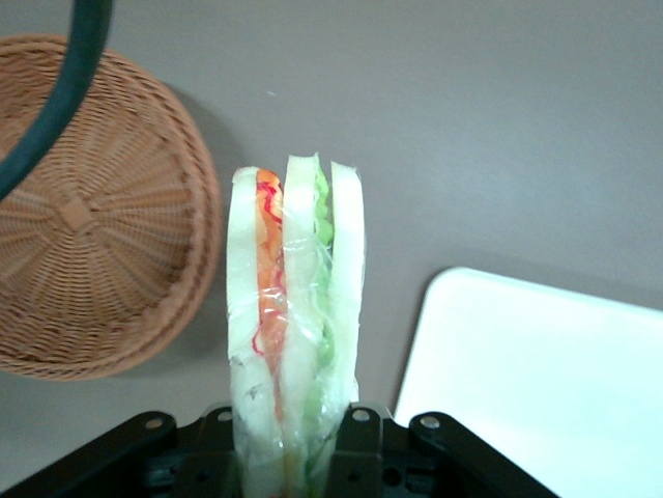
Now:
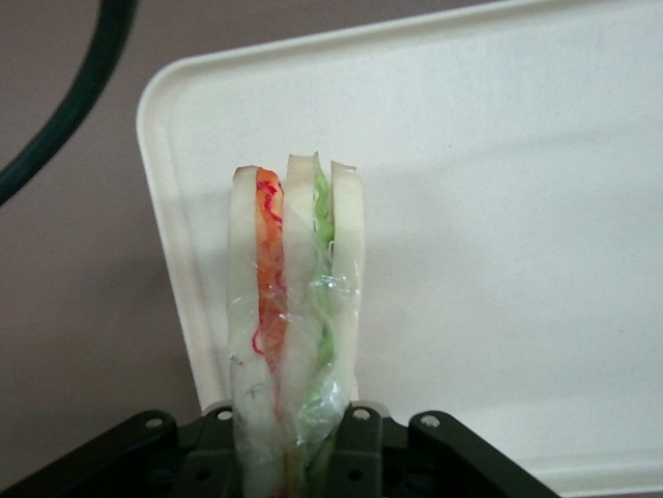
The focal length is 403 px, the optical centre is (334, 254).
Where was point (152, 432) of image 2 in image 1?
on the gripper
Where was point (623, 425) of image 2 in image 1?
out of view
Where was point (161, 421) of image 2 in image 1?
on the gripper
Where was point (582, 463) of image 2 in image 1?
out of view
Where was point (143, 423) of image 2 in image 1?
on the gripper
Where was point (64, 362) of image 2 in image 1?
hidden
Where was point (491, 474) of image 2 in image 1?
on the gripper
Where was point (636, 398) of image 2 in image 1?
out of view
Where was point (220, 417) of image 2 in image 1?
on the gripper
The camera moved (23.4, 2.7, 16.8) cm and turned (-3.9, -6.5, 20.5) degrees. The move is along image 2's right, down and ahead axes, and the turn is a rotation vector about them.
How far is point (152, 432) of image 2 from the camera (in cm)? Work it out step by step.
Match in image 1: it moves with the camera, so can't triangulate
Depth by eye ≈ 10.0 cm
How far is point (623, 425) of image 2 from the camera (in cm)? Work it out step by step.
Match in image 1: out of view, so can't triangulate
Depth by eye ≈ 23.7 cm
